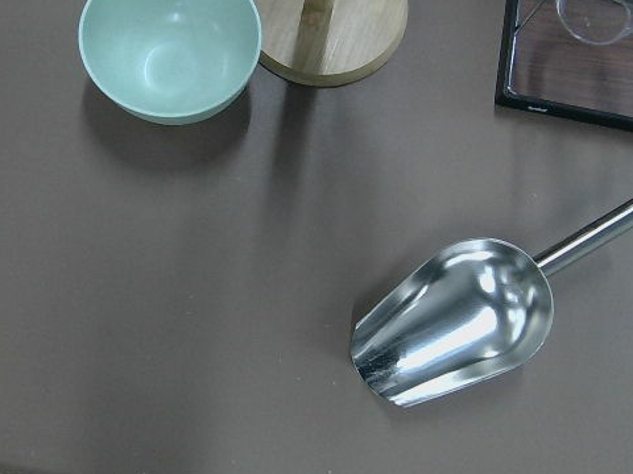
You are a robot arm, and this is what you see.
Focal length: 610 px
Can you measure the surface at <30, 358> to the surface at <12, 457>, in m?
0.07m

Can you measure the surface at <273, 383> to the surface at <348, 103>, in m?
0.24m

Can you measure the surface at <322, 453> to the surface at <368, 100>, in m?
0.28m

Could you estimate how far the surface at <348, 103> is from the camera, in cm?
51cm

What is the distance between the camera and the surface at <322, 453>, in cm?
45cm

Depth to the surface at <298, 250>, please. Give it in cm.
48cm

